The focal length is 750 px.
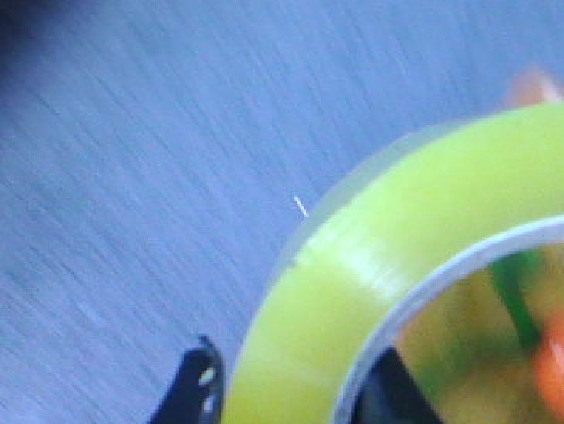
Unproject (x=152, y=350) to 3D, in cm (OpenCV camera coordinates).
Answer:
(-6.1, 6.5, 35.7)

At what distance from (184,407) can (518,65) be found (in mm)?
370

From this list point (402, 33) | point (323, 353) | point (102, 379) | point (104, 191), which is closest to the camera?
point (323, 353)

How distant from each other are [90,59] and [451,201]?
0.356 meters

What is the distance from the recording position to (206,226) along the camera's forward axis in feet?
1.250

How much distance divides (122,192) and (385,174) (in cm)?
30.8

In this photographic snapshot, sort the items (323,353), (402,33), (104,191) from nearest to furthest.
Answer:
(323,353) < (104,191) < (402,33)

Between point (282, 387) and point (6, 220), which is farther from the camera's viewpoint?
point (6, 220)

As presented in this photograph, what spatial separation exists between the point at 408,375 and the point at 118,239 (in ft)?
0.986

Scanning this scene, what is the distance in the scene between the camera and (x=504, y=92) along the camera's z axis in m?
0.414

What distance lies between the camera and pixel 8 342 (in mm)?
357

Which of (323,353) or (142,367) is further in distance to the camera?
(142,367)

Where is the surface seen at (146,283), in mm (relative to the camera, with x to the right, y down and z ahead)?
(-67, 35, 369)

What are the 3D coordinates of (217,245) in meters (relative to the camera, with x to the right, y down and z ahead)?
(-0.032, 0.017, 0.377)

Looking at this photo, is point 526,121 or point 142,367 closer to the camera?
point 526,121

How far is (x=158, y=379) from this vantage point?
0.353m

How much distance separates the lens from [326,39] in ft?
1.394

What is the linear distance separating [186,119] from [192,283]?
0.299 ft

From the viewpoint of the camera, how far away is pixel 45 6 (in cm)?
42.5

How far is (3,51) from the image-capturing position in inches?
16.28

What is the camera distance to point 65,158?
1.286ft

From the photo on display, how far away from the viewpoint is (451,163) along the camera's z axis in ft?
0.306
